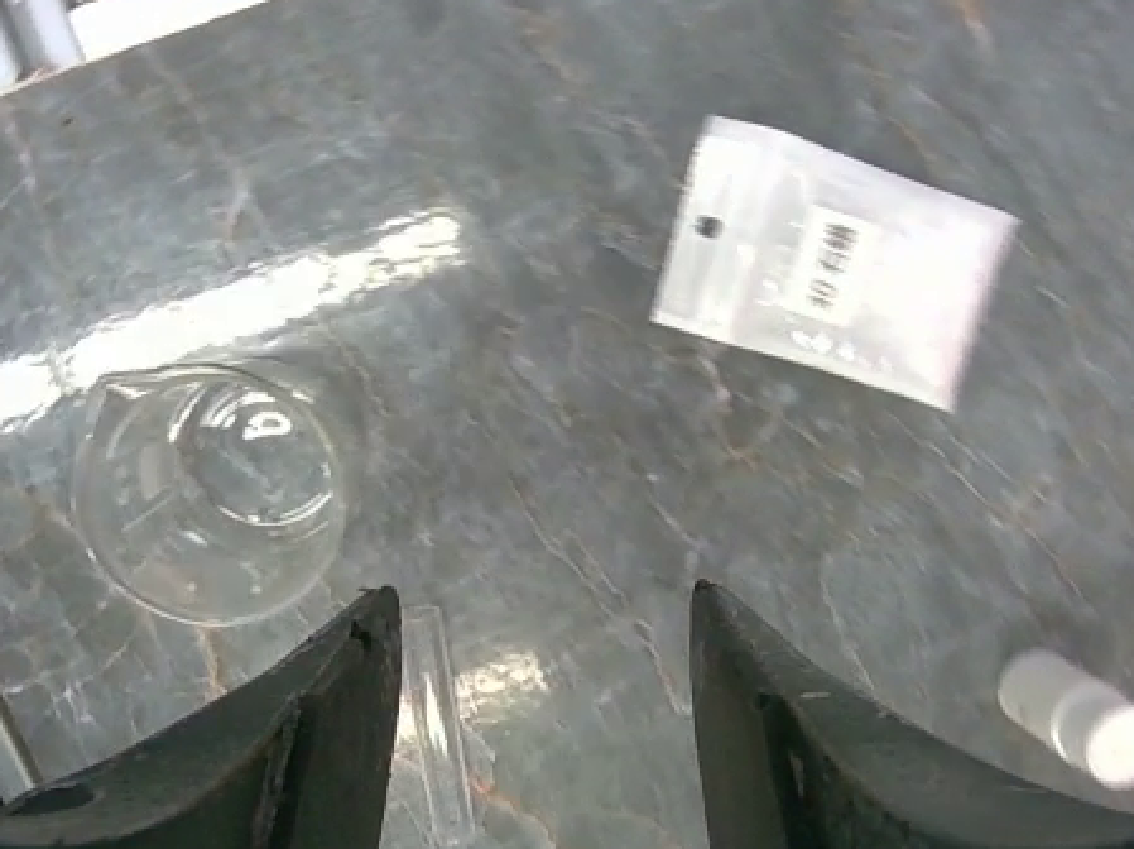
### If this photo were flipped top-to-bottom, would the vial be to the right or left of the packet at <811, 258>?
right

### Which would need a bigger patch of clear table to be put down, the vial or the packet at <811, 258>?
the packet

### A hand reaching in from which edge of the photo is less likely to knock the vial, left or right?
left

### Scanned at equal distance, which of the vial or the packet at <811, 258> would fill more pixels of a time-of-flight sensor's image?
the packet

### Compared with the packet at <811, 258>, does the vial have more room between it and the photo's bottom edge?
no

